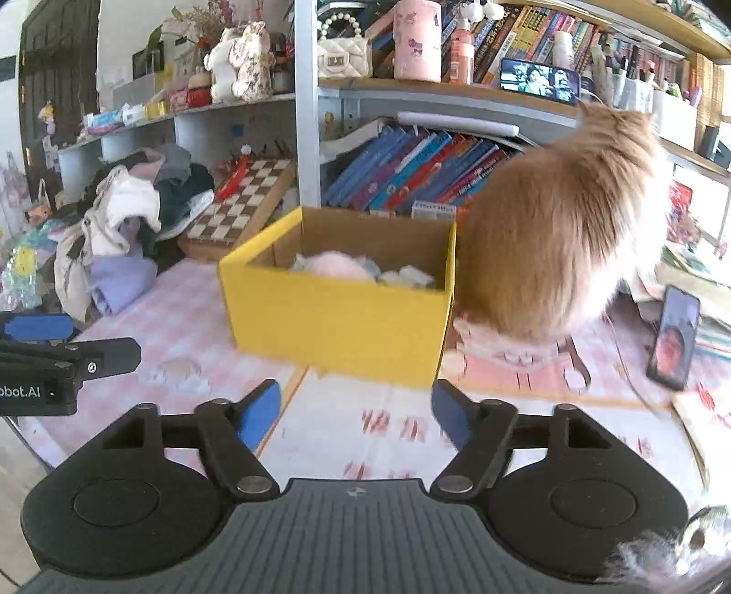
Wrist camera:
Input: Is the yellow cardboard box seen at <338, 320> more remote from the camera than pixel <373, 459>? Answer yes or no.
Output: yes
Input: Which one is more in the foreground, the fluffy orange cat seen at <558, 220> or pixel <145, 79>?
Output: fluffy orange cat seen at <558, 220>
Input: the depth at pixel <187, 76>? In cm, please. Digits only.
Output: 66.2
Input: how far pixel <187, 76> from the fluffy orange cat seen at <558, 220>
In cm, please. Digits only.
Output: 89.7
Input: What's the range from the camera to pixel <124, 82>? In cm, please. Digits only.
Output: 90.5
Input: Which one's nearer, pixel <427, 54> or pixel <300, 408>?
Output: pixel <300, 408>
